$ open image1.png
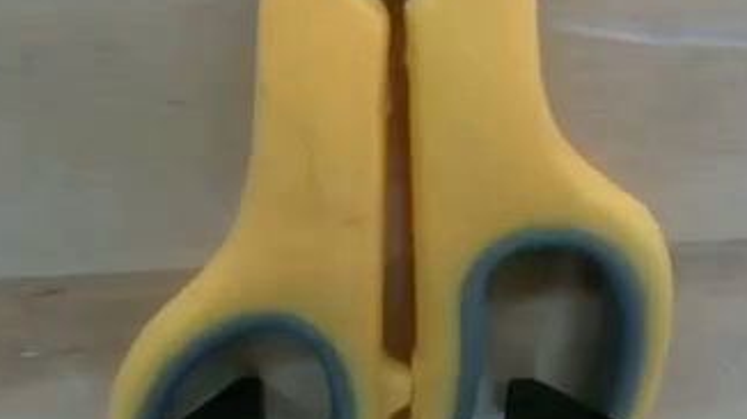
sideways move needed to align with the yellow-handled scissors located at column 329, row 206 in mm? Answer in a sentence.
The left-right offset of the yellow-handled scissors located at column 329, row 206 with respect to the end effector is 9 mm to the left.

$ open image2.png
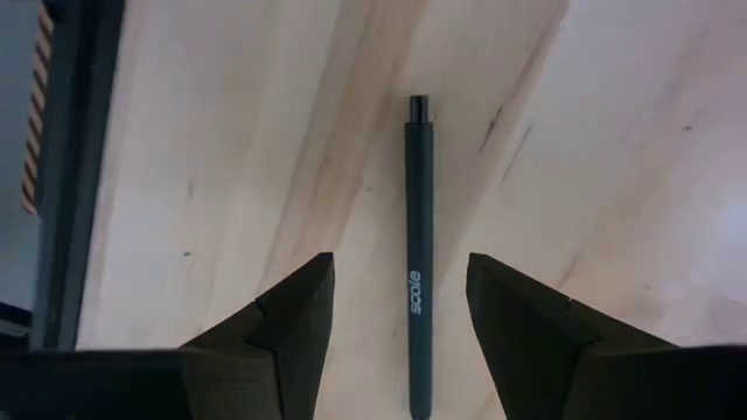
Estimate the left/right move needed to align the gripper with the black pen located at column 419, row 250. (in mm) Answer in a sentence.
Compared with the fingertips, the black pen located at column 419, row 250 sits off to the side by 7 mm to the right.

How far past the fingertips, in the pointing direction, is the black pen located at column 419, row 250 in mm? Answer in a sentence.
The approach-axis offset between the TCP and the black pen located at column 419, row 250 is 33 mm.

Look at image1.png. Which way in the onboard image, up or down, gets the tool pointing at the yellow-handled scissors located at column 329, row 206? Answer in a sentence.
Aiming the end effector at the yellow-handled scissors located at column 329, row 206 requires, in the camera image, a move up.

